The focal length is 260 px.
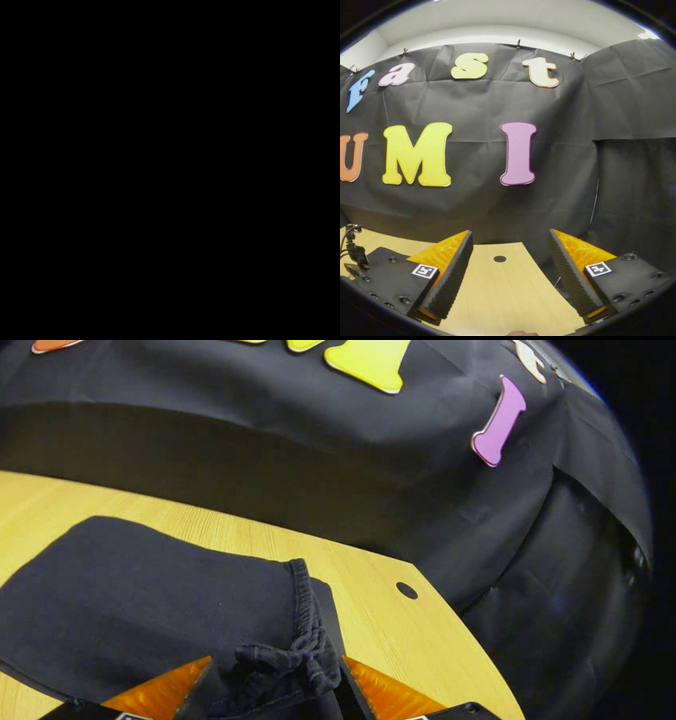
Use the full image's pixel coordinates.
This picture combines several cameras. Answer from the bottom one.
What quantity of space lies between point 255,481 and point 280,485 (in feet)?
0.130

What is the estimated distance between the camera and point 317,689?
104 millimetres

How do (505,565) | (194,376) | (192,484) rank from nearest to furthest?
(194,376)
(192,484)
(505,565)

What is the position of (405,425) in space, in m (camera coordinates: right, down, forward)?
(0.122, -0.203, 0.395)

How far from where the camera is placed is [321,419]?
351 millimetres

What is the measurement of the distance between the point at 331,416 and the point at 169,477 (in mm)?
275

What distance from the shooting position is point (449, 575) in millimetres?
663

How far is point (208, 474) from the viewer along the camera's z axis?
0.355m

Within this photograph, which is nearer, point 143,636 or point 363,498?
point 143,636

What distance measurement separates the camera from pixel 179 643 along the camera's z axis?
13.6 centimetres

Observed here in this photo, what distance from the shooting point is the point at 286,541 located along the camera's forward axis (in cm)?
42.4

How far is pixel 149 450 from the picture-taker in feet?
0.953

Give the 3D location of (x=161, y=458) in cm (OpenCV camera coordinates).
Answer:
(-25.9, -13.5, 30.9)

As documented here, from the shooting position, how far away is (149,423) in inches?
10.33

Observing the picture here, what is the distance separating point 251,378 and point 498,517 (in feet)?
2.196

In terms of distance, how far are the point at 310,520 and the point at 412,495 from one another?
8.26 inches

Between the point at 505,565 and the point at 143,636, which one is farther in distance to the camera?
the point at 505,565
